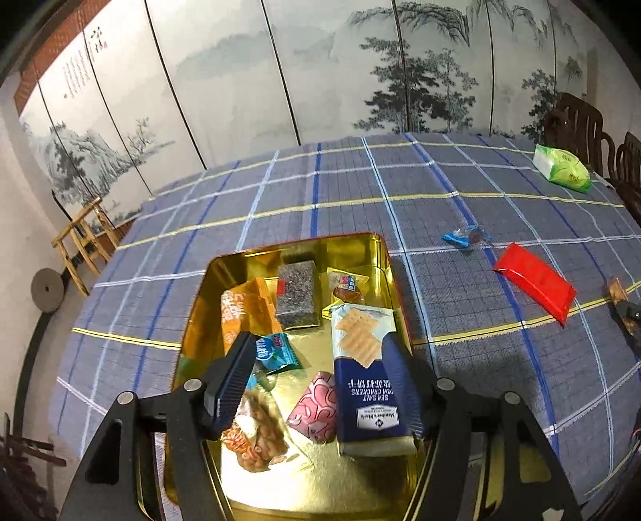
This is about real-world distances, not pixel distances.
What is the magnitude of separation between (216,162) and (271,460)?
4.071 feet

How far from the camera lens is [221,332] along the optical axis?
0.232 meters

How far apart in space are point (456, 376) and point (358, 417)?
9.4 cm

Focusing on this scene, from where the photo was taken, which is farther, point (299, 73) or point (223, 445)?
point (299, 73)

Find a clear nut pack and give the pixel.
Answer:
[257,435]

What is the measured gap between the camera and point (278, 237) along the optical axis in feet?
1.053

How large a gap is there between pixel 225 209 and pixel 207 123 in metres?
0.833

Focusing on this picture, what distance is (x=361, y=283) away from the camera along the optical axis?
229 mm

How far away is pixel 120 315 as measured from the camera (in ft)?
0.932

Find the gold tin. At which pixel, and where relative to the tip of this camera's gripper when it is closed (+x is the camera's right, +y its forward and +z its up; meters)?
(363, 245), offset (0.042, 0.100, 0.061)

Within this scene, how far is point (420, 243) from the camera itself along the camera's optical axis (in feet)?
0.878

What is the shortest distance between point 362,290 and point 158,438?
0.254 m

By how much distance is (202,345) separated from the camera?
0.202 metres

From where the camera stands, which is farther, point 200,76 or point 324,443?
point 200,76

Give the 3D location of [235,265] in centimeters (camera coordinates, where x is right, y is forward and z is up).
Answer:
(-8.7, 24.7, 0.7)

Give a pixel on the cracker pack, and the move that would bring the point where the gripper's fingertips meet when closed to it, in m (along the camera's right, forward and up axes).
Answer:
[367,381], offset (0.033, 0.022, -0.038)

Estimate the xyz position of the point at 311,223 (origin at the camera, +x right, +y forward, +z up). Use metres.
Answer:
(-0.011, 0.327, 0.066)

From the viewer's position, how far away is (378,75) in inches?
29.04

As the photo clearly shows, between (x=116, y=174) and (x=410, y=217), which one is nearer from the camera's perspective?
(x=410, y=217)

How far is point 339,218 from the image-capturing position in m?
0.323
